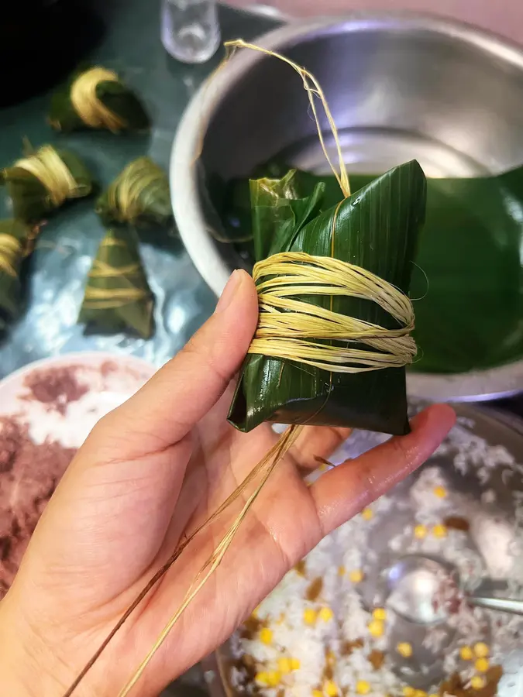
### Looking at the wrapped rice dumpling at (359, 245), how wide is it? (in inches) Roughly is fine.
2 in

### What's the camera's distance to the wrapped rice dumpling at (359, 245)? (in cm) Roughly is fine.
24 cm

